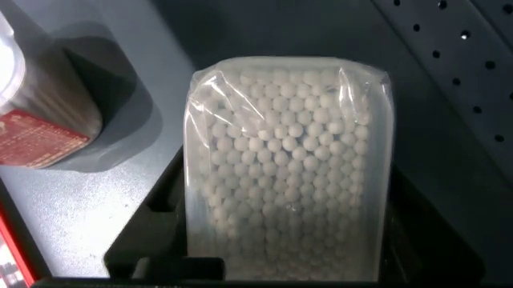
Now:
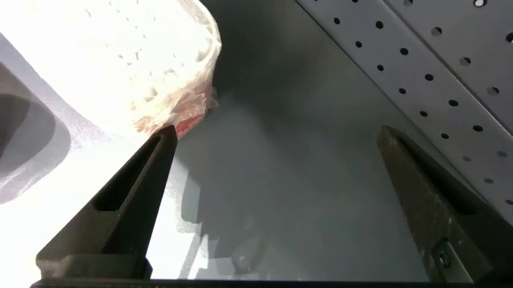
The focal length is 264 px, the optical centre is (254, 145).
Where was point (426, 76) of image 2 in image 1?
out of view
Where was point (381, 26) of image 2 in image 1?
[491, 65]
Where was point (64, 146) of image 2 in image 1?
[157, 129]
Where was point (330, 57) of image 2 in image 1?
[421, 88]
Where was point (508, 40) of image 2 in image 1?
out of view
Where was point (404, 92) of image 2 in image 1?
[503, 139]
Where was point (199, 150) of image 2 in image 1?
hidden
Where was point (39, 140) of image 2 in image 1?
[137, 121]
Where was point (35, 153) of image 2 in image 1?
[132, 132]
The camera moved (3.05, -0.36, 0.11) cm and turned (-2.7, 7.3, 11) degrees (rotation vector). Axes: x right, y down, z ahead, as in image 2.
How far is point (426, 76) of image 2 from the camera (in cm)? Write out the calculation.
Same point in image 1: out of view, so can't triangulate
Depth ≈ 19.0 cm
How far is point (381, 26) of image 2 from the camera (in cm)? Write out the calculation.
Same point in image 1: (491, 65)
Lens distortion: small
Corrected for the turn = (491, 65) rotated by (2.7, -7.3, -11) degrees = (421, 22)
Parallax in x = 421 - 381 = 40 px
Pixels from centre = 421 - 254 = 167 px
Depth = (focal length × move right - pixels from centre × move ahead) / parallax = (264 × 3.05 - 167 × 0.11) / 40 = (805.2 - 18.37) / 40 = 786.83 / 40 = 19.7 cm
